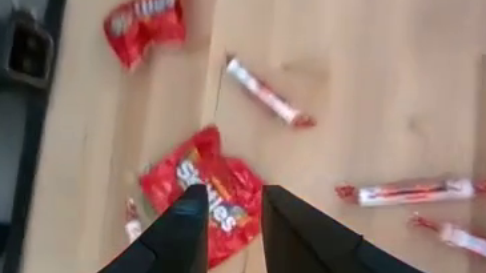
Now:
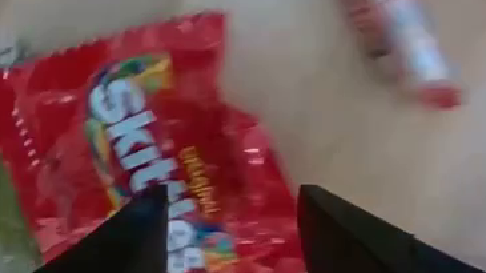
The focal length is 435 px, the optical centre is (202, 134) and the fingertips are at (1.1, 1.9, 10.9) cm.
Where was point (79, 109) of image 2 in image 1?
[173, 178]
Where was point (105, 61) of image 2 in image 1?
[177, 158]
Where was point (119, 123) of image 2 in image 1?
[188, 178]
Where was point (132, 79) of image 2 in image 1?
[187, 160]
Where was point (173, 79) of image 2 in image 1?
[200, 155]
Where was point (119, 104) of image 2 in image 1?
[186, 171]
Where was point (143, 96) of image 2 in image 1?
[192, 165]
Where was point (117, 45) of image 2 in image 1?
[180, 150]
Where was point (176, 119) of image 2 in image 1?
[206, 169]
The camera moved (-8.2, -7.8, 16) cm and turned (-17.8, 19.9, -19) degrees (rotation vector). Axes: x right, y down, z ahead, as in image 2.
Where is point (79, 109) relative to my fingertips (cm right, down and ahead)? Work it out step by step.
Same point in image 1: (173, 178)
Lens distortion: small
Without the rotation = (173, 178) rotated by (17.8, -19.9, 19) degrees = (19, -1)
Shift in y = -1 - 109 = -110 px
Pixels from centre = -1 - 134 = -135 px
Depth = (focal length · move down - pixels from centre · move ahead) / shift = (435 · (-7.8) - (-135) · 16) / (-110) = (-3393 - (-2160)) / (-110) = -1233 / (-110) = 11.2 cm
Right of the camera = (x - centre x) · depth / focal length = (79 - 202) · 11.2 / 435 = -3.2 cm
Down from the camera = (y - centre y) · depth / focal length = (109 - 134) · 11.2 / 435 = -0.6 cm
From the fingertips = (right, down, depth) - fingertips = (-3.2, -0.6, 11.2) - (1.1, 1.9, 10.9) = (-4.3, -2.5, 0.3) cm
Would the fingertips close on that exact spot? no
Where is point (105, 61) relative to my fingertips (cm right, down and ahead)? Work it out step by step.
Same point in image 1: (177, 158)
Lens distortion: small
Without the rotation = (177, 158) rotated by (17.8, -19.9, 19) degrees = (30, -21)
Shift in y = -21 - 61 = -82 px
Pixels from centre = -21 - 134 = -155 px
Depth = (focal length · move down - pixels from centre · move ahead) / shift = (435 · (-7.8) - (-155) · 16) / (-82) = (-3393 - (-2480)) / (-82) = -913 / (-82) = 11.1 cm
Right of the camera = (x - centre x) · depth / focal length = (105 - 202) · 11.1 / 435 = -2.5 cm
Down from the camera = (y - centre y) · depth / focal length = (61 - 134) · 11.1 / 435 = -1.9 cm
From the fingertips = (right, down, depth) - fingertips = (-2.5, -1.9, 11.1) - (1.1, 1.9, 10.9) = (-3.6, -3.8, 0.2) cm
Would the fingertips close on that exact spot? no
